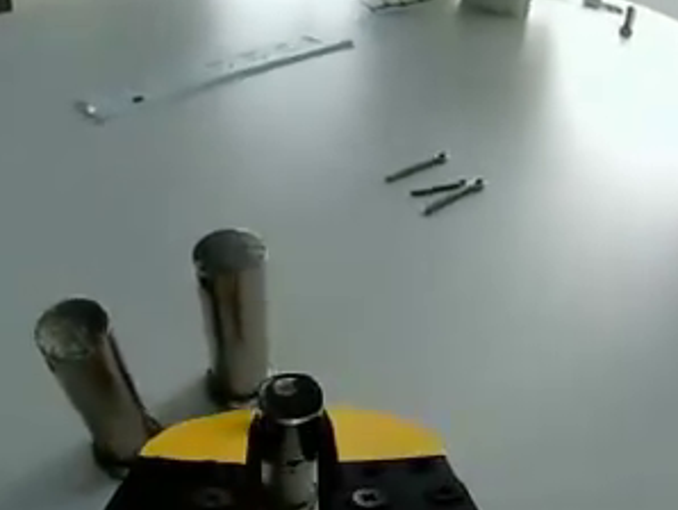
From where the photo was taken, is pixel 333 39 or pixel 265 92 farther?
pixel 333 39

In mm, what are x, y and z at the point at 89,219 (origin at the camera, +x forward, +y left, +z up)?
(230, 131, 17)

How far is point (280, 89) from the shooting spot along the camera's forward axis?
37.7cm

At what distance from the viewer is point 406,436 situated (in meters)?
0.098

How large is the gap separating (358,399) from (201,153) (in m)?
0.190

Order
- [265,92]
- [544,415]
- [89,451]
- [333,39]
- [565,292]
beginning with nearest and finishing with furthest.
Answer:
[89,451] → [544,415] → [565,292] → [265,92] → [333,39]

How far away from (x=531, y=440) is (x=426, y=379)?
0.048 meters

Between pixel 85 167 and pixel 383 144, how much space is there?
19.6 cm

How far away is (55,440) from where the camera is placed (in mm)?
139

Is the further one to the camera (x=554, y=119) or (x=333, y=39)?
(x=333, y=39)

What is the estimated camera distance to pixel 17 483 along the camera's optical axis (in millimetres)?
122

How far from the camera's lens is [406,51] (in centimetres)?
49.0

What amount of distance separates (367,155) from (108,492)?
24.2 cm

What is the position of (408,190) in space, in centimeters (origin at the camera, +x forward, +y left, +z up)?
(27.7, -4.1, 3.7)

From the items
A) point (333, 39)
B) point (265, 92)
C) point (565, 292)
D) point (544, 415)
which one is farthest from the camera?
point (333, 39)

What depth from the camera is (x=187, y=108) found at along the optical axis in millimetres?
339

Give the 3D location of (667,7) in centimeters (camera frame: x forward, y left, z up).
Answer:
(169.1, -163.1, 109.6)

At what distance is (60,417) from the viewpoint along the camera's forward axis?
0.146 m

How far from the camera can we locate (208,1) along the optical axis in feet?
2.092

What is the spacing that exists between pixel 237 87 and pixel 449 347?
28.3 cm

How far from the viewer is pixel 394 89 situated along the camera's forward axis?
396 millimetres

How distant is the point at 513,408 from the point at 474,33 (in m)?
0.564

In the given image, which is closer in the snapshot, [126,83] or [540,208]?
[540,208]
